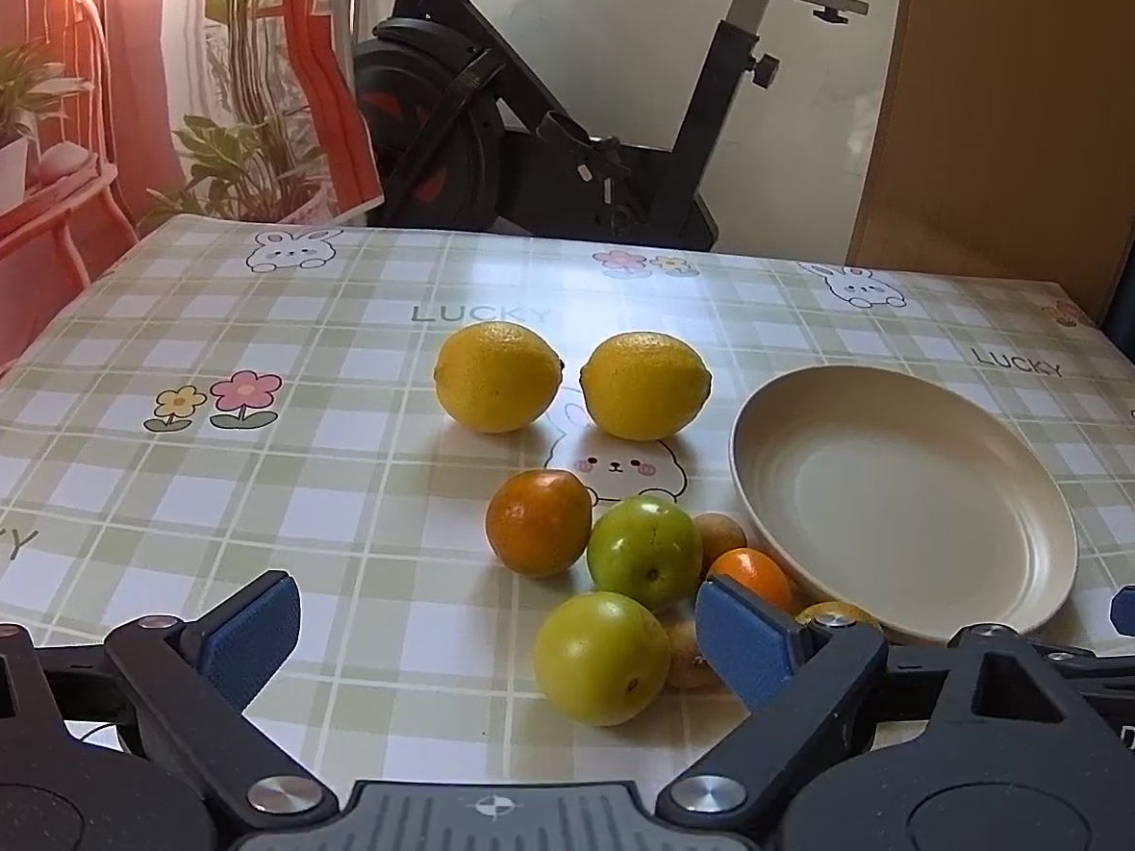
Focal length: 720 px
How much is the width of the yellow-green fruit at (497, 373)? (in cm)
5.7 cm.

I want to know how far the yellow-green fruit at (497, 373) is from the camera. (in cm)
32.8 cm.

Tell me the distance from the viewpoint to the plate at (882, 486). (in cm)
32.7 cm.

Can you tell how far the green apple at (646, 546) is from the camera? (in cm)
25.5 cm.

